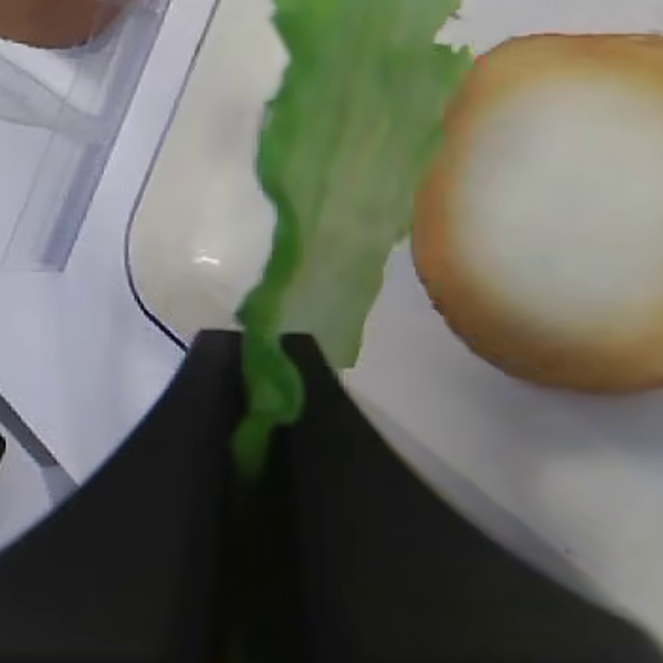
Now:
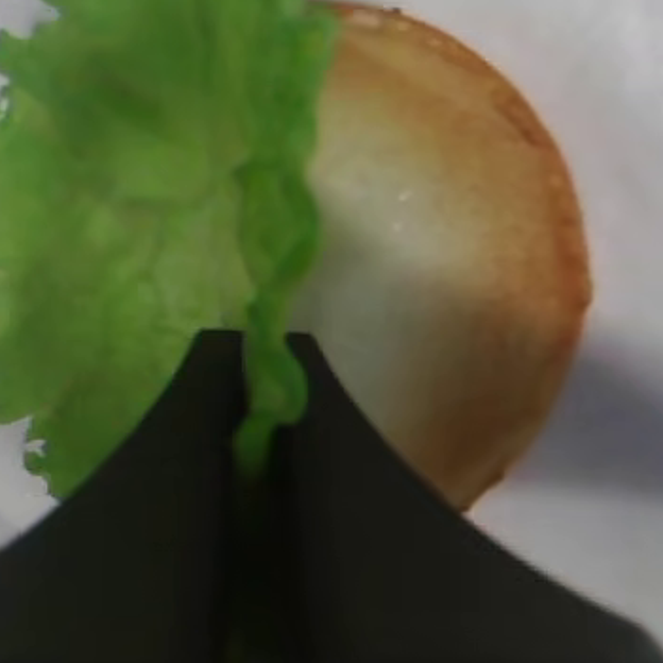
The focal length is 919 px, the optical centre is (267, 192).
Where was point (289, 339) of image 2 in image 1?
on the gripper
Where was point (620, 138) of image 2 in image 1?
out of view
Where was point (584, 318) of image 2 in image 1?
out of view
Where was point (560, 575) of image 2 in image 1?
out of view
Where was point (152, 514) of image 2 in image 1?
on the gripper
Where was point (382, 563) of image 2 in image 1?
on the gripper
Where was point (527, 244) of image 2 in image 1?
out of view
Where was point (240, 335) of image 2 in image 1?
on the gripper
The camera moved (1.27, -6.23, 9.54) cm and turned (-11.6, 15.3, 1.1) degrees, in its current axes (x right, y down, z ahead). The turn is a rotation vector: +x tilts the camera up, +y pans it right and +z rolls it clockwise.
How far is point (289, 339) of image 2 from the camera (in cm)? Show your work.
Same point in image 1: it moves with the camera, so can't triangulate
Depth by eye ≈ 11.6 cm
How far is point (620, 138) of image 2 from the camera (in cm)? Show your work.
Same point in image 1: out of view, so can't triangulate
Depth by eye ≈ 13.9 cm
